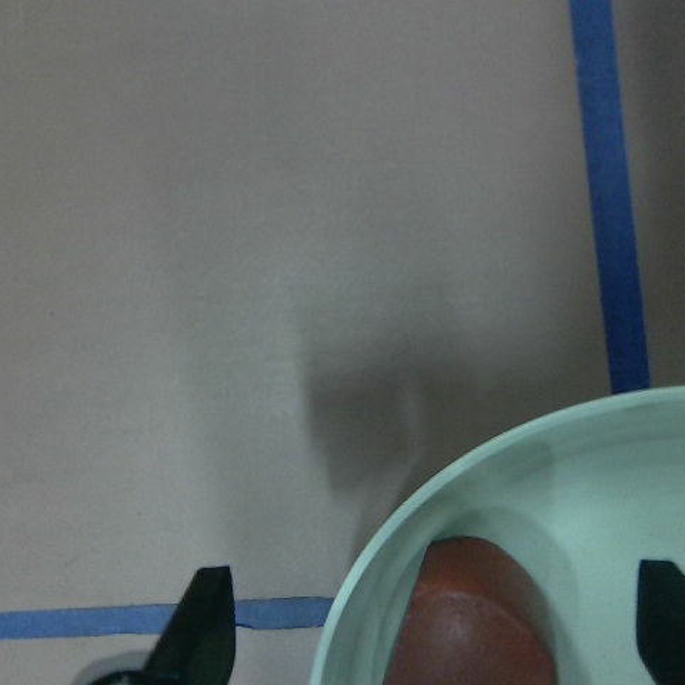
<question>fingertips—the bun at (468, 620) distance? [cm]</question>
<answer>It's 1.4 cm.</answer>
